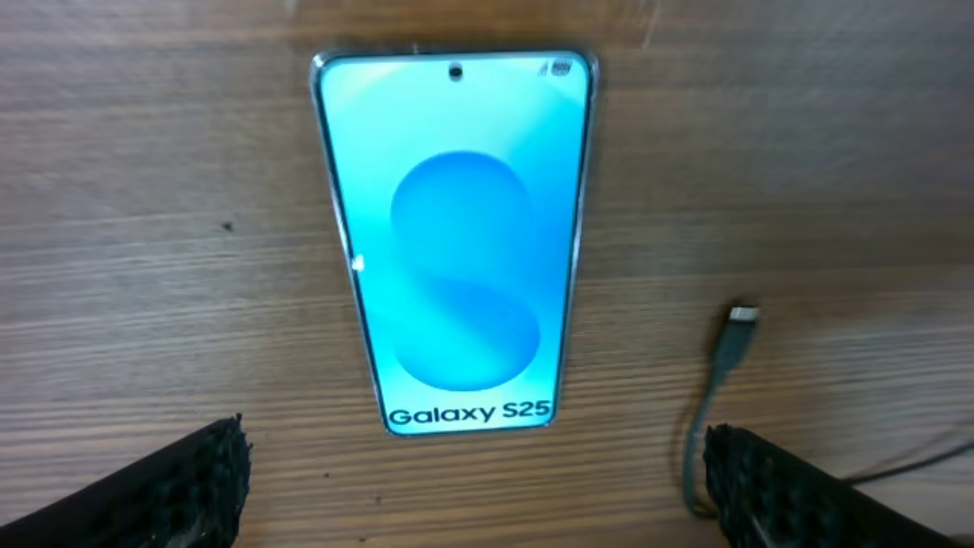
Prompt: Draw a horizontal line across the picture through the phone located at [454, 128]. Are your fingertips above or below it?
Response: Below.

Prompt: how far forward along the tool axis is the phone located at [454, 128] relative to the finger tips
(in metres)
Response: Approx. 0.062 metres.

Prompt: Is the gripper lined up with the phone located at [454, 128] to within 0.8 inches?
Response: No.

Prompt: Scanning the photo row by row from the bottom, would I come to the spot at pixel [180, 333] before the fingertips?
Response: No.

